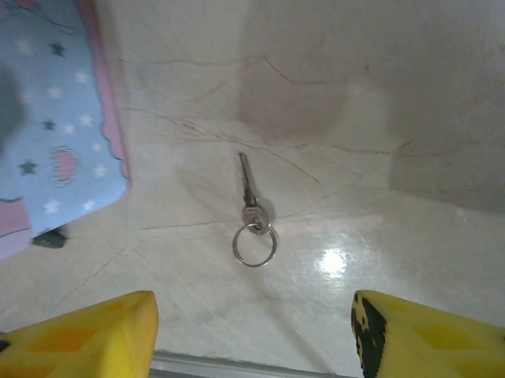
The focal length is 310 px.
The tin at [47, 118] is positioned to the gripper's left.
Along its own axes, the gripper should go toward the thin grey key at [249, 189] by 3 mm left and 8 mm up.
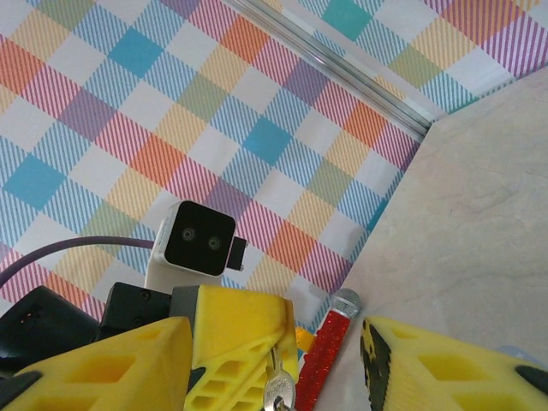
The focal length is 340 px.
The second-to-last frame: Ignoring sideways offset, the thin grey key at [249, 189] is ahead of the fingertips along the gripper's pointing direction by 64 mm.
